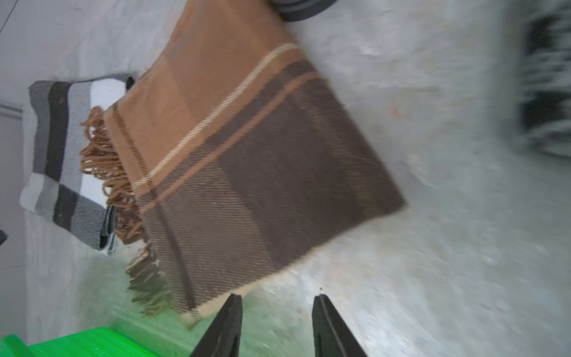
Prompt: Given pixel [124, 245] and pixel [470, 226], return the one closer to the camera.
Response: pixel [470, 226]

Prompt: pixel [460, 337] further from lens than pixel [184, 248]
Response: no

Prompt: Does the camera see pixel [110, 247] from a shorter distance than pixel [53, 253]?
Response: yes

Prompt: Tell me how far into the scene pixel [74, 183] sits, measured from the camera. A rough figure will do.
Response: about 0.33 meters

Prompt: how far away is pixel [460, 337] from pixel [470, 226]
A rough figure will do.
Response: about 0.07 meters

